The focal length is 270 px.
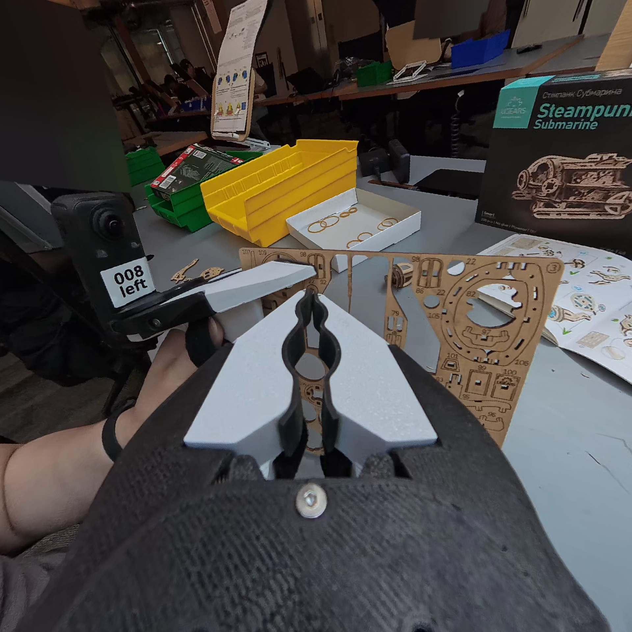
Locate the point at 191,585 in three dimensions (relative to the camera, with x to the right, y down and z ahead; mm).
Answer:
(-19, 41, 41)

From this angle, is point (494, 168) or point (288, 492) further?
point (494, 168)

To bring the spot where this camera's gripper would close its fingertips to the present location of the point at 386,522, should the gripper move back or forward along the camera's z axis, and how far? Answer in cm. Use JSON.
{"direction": "back", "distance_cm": 10.6}

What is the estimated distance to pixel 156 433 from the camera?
0.07m

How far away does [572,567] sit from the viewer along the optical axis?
162 millimetres

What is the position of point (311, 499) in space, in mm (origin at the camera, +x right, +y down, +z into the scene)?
(-1, 36, 52)

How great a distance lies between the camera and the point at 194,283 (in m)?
0.21

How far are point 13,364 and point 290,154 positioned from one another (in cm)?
225.6

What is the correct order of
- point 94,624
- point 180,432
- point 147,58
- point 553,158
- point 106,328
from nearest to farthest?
1. point 94,624
2. point 180,432
3. point 106,328
4. point 553,158
5. point 147,58

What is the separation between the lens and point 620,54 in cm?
30.2

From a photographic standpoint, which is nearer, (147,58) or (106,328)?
(106,328)

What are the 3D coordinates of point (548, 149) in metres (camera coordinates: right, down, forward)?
(0.272, -0.195, 0.310)

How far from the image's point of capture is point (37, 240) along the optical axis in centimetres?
53.1

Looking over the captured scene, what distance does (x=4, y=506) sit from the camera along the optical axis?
0.23 meters

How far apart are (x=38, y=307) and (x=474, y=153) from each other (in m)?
3.23

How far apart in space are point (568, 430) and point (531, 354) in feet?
0.47

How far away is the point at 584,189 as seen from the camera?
306 mm

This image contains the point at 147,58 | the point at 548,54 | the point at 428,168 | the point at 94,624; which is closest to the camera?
the point at 94,624

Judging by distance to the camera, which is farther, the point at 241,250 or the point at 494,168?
the point at 494,168

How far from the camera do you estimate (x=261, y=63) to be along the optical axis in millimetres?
4168

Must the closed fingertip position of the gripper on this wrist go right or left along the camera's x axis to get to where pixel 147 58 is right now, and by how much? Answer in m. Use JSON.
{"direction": "left", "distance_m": 3.106}

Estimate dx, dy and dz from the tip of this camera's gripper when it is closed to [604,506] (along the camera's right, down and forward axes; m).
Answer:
(0.195, 0.141, 0.024)

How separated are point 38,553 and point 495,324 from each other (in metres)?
0.49

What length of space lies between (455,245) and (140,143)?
2.10 metres

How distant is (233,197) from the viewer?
624mm

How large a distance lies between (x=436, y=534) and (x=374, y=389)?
0.04 metres

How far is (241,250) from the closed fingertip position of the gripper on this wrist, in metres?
0.05
